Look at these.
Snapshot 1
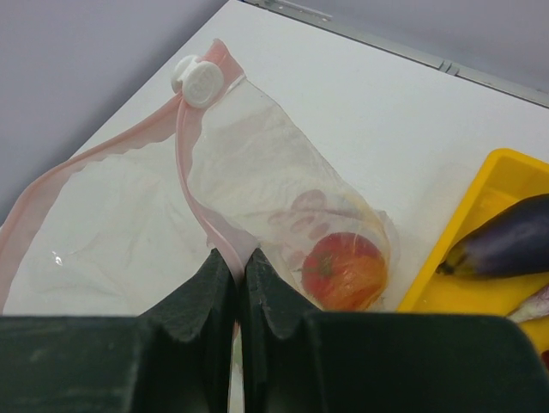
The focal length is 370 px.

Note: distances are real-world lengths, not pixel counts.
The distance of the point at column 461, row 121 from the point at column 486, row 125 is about 30 millimetres.
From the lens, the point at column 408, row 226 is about 471 millimetres away.
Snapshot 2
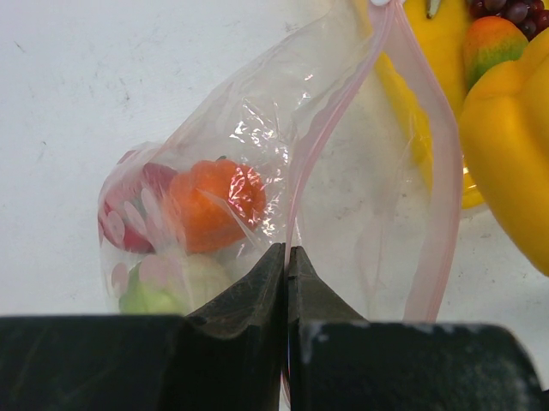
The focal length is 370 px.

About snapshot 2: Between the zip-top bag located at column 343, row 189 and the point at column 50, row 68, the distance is 340 millimetres.
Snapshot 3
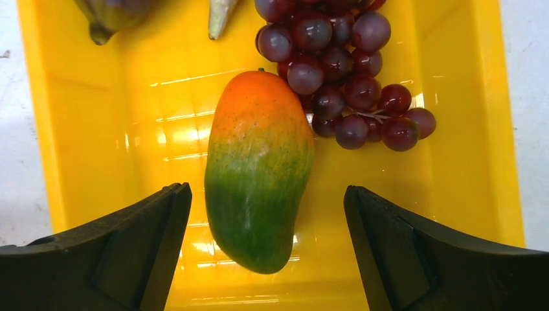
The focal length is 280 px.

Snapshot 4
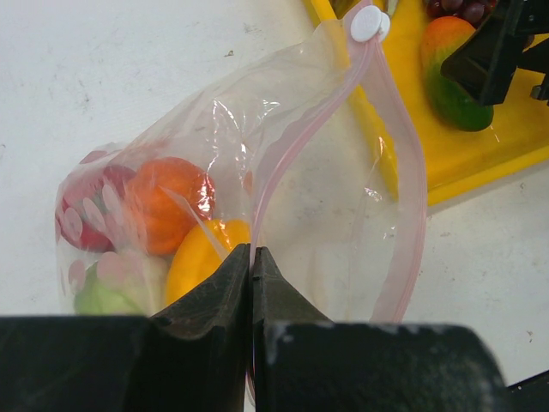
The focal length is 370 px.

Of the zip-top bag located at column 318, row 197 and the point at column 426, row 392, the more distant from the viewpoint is the zip-top bag located at column 318, row 197.
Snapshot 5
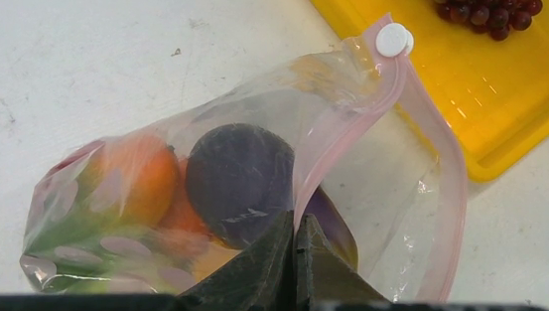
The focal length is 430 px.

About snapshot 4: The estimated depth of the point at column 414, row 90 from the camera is 408 millimetres.
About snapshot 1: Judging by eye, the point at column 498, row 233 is 396 millimetres from the camera.
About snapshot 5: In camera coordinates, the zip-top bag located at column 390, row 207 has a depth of 408 millimetres.
